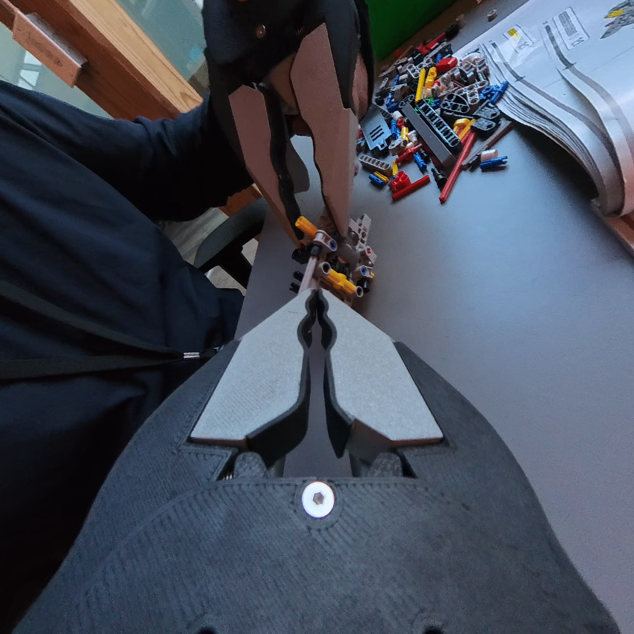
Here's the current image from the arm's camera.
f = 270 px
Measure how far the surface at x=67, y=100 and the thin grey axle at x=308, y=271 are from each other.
roughly 398.0 centimeters
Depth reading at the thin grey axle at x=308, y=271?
roughly 15.5 centimeters
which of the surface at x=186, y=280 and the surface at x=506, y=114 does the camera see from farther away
the surface at x=186, y=280
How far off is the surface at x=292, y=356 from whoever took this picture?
roughly 9.0 centimeters
